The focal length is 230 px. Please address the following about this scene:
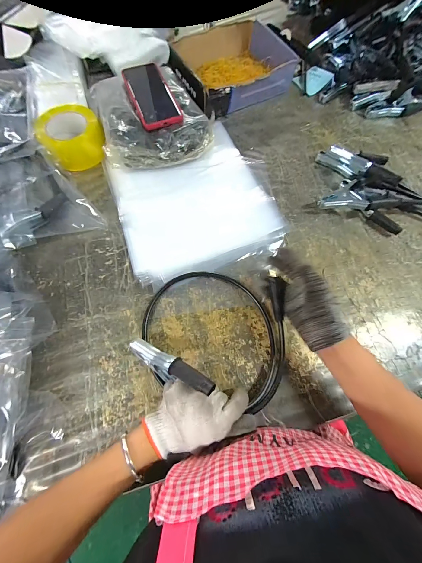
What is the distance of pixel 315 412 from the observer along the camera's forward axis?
35.2 cm

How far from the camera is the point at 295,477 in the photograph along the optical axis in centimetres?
20.4

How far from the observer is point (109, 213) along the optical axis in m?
0.45

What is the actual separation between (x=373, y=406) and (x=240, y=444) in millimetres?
165

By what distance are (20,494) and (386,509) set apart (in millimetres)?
412

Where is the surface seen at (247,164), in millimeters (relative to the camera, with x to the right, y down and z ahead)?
(76, -244, 487)

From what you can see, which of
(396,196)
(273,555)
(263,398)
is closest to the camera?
(273,555)

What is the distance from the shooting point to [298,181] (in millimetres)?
497

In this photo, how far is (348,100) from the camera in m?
0.59

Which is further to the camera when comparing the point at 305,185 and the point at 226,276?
the point at 305,185

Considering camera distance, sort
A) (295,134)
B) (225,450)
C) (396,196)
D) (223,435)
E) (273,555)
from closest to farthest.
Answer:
1. (273,555)
2. (225,450)
3. (223,435)
4. (396,196)
5. (295,134)

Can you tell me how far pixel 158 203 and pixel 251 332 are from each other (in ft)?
1.00

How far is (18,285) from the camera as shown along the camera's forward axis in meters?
0.39

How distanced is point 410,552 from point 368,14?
93.8 centimetres

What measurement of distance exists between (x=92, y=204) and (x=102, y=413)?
36.5cm

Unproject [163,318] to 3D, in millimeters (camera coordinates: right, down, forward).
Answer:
(-80, 63, 392)

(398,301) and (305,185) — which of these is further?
(305,185)

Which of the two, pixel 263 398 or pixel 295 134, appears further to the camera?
pixel 295 134

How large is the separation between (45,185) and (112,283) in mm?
233

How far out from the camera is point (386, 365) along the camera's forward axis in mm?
376

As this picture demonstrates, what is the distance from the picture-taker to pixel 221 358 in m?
0.37

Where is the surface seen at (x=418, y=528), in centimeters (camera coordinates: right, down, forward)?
(14.6, 17.3, 16.3)

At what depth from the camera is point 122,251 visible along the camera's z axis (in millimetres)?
429
